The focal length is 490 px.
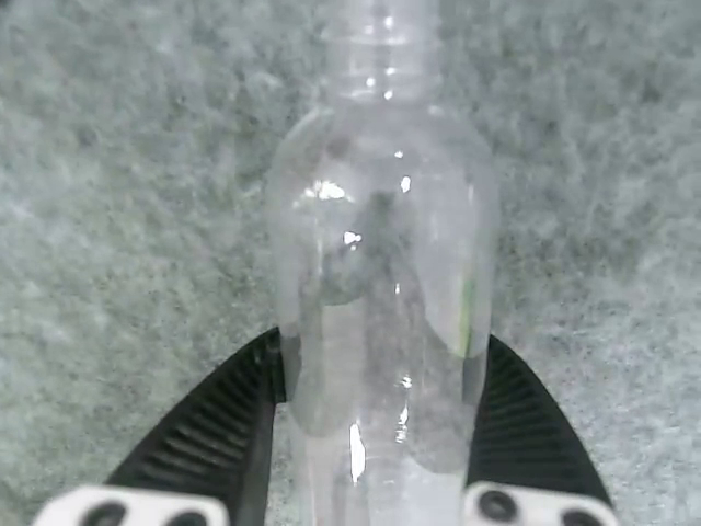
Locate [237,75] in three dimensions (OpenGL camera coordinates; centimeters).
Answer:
(-2.6, 4.0, -10.4)

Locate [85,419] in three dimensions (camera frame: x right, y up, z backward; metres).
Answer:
(-0.077, -0.044, -0.139)

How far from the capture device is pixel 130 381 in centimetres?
13.4

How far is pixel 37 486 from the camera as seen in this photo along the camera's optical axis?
0.149 meters

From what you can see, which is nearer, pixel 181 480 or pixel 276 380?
pixel 181 480

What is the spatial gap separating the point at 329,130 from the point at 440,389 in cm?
7.0

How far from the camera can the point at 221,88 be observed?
0.105 meters

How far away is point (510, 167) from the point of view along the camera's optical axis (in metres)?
0.112

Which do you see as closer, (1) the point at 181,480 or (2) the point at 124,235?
(1) the point at 181,480

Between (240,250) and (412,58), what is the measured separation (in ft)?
0.191

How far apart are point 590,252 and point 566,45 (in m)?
0.048

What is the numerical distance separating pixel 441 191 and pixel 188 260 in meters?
0.063

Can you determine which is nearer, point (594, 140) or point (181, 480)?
point (181, 480)

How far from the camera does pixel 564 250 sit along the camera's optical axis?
0.120m

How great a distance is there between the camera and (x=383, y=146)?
103 mm

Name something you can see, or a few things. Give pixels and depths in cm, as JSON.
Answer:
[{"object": "bottle", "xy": [378, 274], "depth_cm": 11.3}]

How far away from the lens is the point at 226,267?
121 millimetres

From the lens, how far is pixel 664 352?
132mm
